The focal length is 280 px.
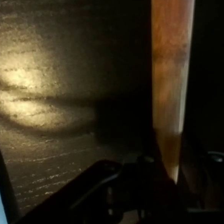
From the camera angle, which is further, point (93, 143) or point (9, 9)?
point (93, 143)

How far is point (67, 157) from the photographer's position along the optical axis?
17.4 cm

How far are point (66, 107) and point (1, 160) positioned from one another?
0.174ft

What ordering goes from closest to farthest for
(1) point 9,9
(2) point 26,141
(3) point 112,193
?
(3) point 112,193
(1) point 9,9
(2) point 26,141

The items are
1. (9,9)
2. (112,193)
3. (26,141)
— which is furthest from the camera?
(26,141)

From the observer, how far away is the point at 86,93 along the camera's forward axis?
0.532 ft

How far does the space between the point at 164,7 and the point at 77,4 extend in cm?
4.7

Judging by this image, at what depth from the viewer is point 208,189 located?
0.379 feet

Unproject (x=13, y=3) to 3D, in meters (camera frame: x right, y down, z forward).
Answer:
(-0.051, -0.057, 0.147)

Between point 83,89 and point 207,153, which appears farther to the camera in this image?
point 83,89

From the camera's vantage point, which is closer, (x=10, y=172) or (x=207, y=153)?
(x=207, y=153)

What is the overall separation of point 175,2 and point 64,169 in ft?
0.38

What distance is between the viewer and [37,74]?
15.8 cm

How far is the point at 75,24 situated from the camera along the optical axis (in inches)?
5.94

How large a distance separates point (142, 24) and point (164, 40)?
2.4 centimetres

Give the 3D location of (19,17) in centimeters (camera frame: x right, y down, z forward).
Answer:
(-4.9, -5.0, 14.9)

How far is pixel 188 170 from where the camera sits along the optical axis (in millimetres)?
143

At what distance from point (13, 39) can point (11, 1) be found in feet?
0.06

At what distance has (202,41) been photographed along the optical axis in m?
0.15

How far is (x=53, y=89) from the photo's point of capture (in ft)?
0.53

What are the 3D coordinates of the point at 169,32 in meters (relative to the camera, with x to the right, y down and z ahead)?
(0.027, -0.038, 0.132)

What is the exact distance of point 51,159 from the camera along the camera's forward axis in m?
0.17
